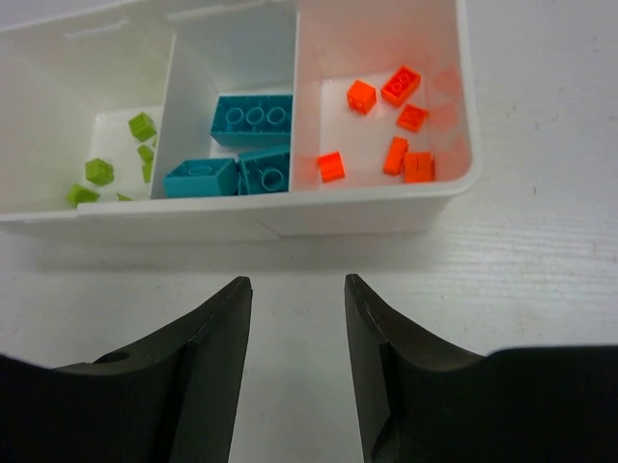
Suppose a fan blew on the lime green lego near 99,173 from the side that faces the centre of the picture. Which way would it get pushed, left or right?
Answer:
left
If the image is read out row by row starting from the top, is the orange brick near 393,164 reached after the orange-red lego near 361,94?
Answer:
yes
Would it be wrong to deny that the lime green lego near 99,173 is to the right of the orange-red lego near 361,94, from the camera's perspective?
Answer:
no
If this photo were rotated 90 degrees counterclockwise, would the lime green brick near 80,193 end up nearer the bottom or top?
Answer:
bottom
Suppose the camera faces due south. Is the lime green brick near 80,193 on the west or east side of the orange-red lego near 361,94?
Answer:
east
